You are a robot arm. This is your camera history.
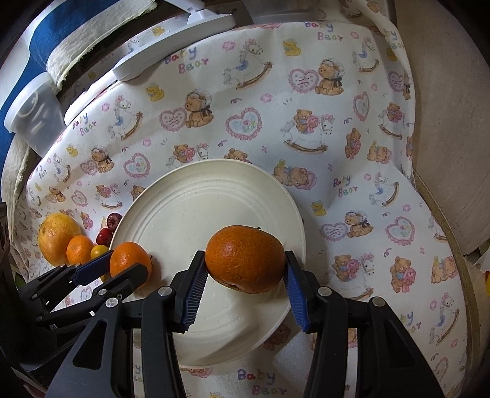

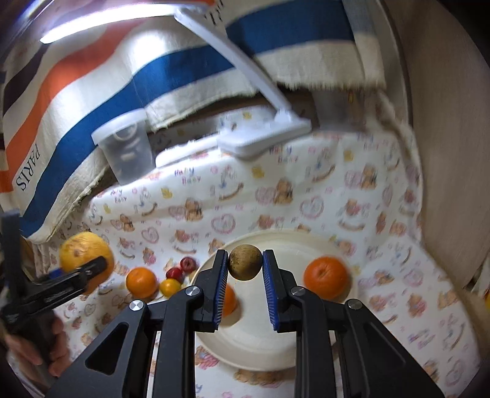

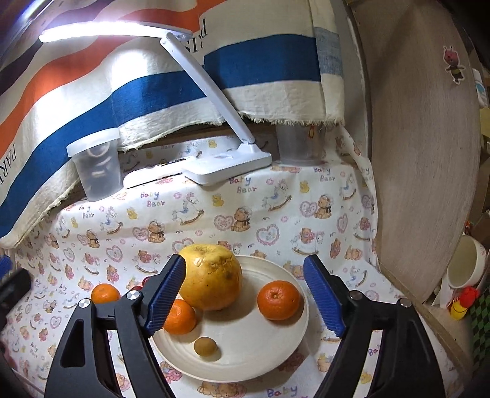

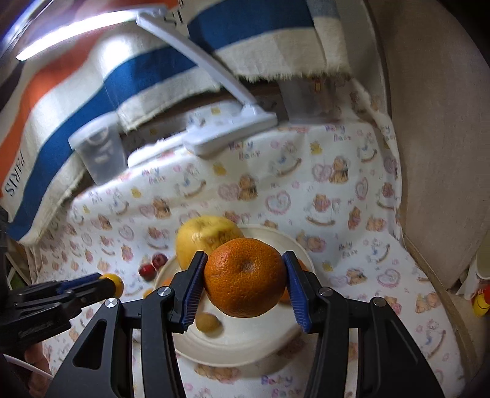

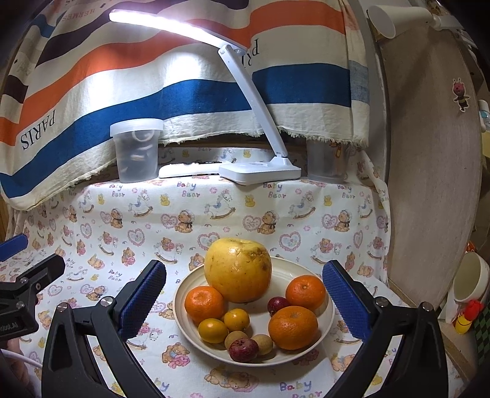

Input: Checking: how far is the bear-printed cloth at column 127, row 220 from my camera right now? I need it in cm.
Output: Looks like 27.8 centimeters.
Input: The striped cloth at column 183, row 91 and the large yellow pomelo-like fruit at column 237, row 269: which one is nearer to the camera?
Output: Should be the large yellow pomelo-like fruit.
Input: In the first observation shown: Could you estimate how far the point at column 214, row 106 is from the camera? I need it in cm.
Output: Its depth is about 16.0 centimeters.
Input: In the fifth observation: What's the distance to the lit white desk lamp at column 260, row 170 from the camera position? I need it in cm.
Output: Depth: 27.2 centimeters.
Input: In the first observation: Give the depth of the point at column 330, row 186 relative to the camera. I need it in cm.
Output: I'd say 18.1 centimeters.
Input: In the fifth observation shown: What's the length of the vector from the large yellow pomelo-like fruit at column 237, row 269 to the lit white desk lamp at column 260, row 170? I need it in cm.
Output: It's about 14.5 centimeters.
